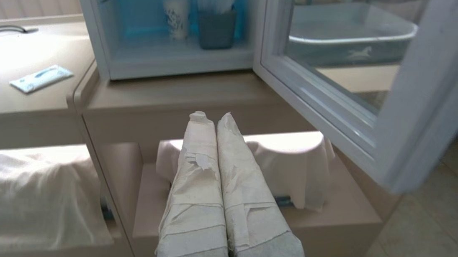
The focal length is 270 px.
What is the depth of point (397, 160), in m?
0.296
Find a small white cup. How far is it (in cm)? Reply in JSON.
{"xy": [178, 34], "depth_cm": 67.3}
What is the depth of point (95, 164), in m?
0.677
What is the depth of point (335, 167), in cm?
104.9
